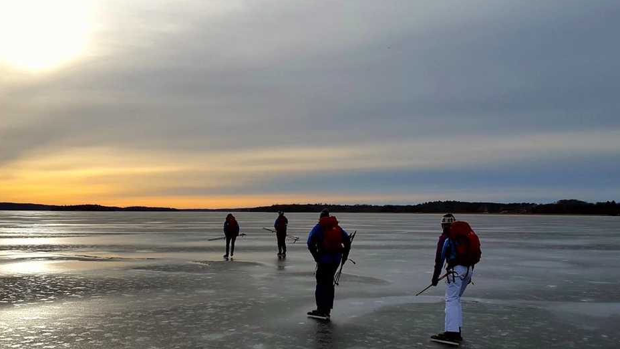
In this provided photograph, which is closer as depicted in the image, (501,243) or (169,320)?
(169,320)

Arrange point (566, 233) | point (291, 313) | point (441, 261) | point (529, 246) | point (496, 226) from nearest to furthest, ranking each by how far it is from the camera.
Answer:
point (441, 261)
point (291, 313)
point (529, 246)
point (566, 233)
point (496, 226)

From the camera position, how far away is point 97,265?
21.0 metres

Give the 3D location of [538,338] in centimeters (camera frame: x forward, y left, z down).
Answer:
(940, -342, 245)

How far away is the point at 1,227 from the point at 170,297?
192 feet

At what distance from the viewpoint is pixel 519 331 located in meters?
9.96

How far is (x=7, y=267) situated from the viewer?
795 inches

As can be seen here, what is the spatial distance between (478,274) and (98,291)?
10.7m

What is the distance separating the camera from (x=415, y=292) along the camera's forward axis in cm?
1466

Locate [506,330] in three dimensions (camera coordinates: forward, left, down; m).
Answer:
(10.03, -3.12, 2.49)

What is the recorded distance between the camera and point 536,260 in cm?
2387

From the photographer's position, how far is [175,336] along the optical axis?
9434mm

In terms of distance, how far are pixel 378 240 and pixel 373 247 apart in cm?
773

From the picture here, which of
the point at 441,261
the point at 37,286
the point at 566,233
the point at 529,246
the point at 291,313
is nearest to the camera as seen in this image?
the point at 441,261

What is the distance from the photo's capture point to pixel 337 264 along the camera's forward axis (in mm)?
11271

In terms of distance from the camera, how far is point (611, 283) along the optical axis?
53.4ft

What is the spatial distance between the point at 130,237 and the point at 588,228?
1791 inches

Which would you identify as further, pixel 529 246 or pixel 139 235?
pixel 139 235

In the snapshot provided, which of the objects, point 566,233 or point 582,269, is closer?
point 582,269

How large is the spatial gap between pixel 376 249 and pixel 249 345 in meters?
22.6

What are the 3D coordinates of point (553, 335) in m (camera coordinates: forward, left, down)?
(9.65, -3.74, 2.47)

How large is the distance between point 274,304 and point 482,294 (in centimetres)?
494

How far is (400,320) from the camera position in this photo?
10.9 m
